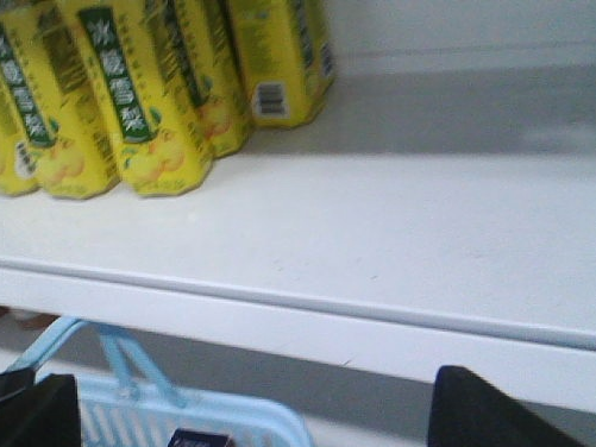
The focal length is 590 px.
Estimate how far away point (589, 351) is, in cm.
25.2
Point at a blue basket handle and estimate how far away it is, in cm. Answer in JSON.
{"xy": [135, 353], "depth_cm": 42.4}
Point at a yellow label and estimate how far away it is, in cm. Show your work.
Pixel: (163, 155)
Edge pixels: (99, 104), (180, 76)
Apparent size = √((180 - 99)² + (104 - 76)²) = 86 px
Physical size ≈ 5.9 cm
Depth = focal length · physical size / apparent size = 590 · 5.9 / 86 = 40.5 cm
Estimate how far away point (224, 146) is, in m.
0.469
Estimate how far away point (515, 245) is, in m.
0.311
